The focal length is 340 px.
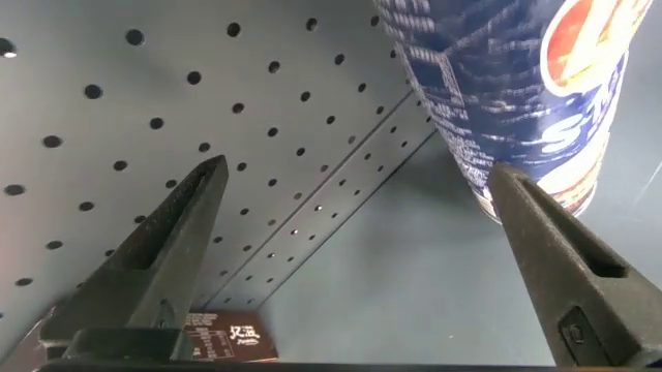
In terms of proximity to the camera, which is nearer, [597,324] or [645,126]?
[597,324]

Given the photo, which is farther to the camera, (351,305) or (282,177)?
(351,305)

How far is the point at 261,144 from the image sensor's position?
177mm

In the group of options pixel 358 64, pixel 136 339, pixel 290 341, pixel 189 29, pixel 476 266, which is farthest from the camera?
pixel 290 341

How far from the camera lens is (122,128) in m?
0.13

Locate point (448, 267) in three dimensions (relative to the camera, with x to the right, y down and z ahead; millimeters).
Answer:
(77, 52, 223)

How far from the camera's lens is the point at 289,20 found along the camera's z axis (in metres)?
0.14

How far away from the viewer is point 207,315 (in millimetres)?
241

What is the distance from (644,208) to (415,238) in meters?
0.13

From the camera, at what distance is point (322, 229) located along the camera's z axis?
0.26 metres

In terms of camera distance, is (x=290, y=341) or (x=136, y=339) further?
(x=290, y=341)

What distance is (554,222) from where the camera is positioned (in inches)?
3.62

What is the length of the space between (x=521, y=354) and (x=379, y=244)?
0.359 ft

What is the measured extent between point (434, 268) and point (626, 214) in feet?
0.36

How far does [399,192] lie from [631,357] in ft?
0.65

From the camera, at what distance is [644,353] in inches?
2.41

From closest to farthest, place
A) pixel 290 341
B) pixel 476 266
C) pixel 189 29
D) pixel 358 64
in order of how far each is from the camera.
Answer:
pixel 189 29, pixel 358 64, pixel 476 266, pixel 290 341

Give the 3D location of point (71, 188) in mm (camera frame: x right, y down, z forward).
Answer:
(-108, 0, 138)

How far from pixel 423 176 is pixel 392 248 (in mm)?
59

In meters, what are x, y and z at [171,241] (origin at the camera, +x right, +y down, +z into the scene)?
(-0.040, 0.013, 0.084)

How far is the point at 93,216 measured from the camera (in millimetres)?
152

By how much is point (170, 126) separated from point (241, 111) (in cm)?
3.2

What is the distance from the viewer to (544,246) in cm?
9.1
